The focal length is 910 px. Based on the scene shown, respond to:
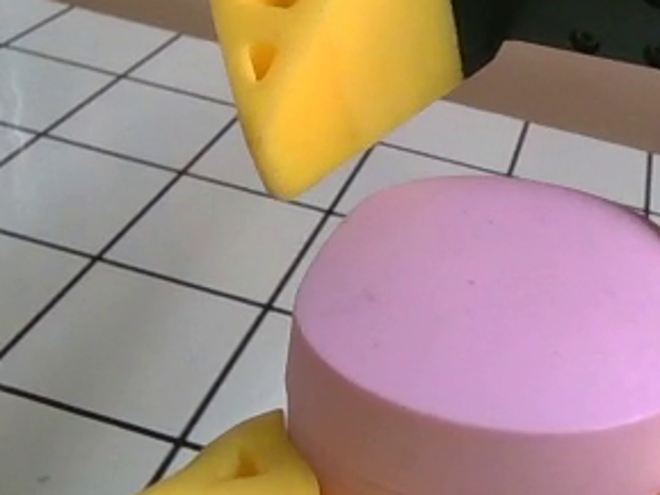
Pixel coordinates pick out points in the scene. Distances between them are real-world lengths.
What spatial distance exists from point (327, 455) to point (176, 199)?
506mm

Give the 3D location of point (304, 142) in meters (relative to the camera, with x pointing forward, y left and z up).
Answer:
(0.135, 0.004, 0.016)

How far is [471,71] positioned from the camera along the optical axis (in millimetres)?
180

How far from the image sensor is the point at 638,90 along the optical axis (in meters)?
0.73

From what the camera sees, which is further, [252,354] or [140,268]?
[140,268]

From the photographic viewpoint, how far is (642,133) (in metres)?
0.75

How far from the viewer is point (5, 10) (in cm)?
77.2

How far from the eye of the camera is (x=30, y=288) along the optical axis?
49.7 cm

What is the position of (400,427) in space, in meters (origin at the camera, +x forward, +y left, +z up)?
(0.072, -0.006, -0.014)

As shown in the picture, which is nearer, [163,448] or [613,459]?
[613,459]

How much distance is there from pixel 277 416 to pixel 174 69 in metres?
0.66

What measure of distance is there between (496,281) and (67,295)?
0.44 meters

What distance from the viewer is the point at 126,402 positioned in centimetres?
44.0

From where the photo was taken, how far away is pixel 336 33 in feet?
0.44

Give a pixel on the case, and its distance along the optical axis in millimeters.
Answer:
[501, 379], 73 millimeters

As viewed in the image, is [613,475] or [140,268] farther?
[140,268]

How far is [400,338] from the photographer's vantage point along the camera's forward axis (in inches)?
3.06
